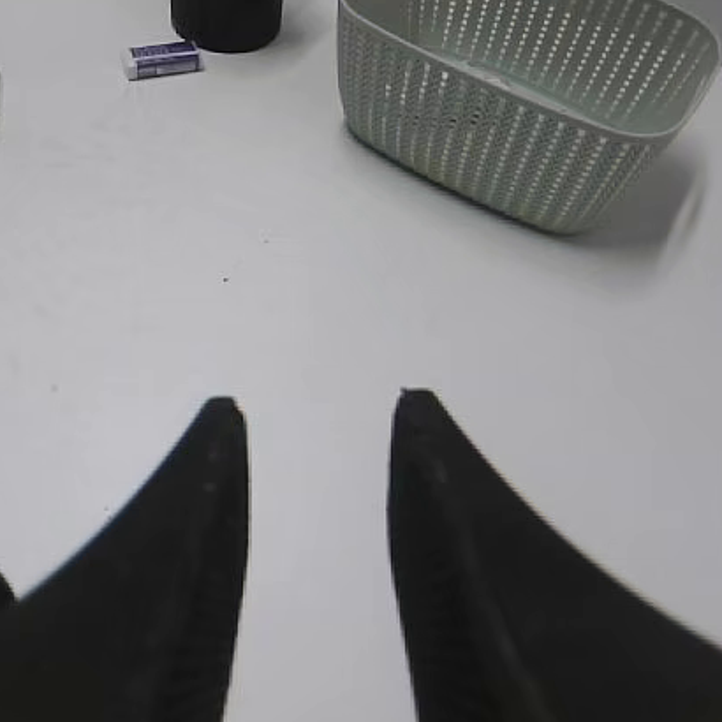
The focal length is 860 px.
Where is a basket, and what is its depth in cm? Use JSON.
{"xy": [527, 73], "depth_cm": 58.9}
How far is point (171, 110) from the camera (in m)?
0.539
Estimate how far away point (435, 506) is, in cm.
8.9
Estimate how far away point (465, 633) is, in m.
0.075
